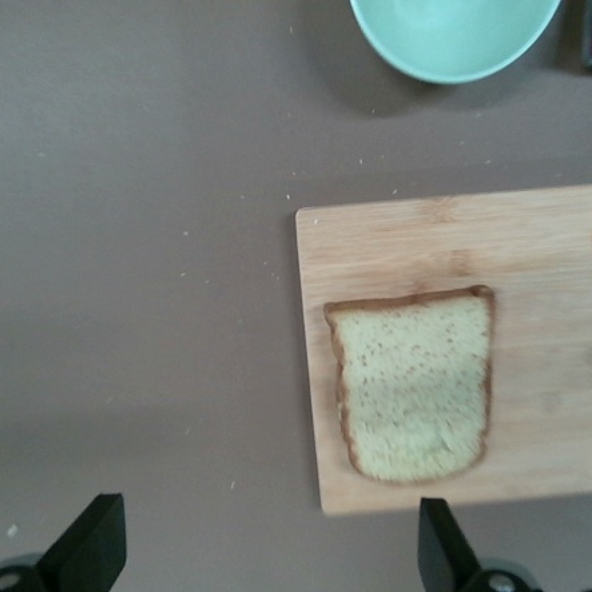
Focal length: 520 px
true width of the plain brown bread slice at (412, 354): 11.1 cm
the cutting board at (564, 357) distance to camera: 37.7 cm
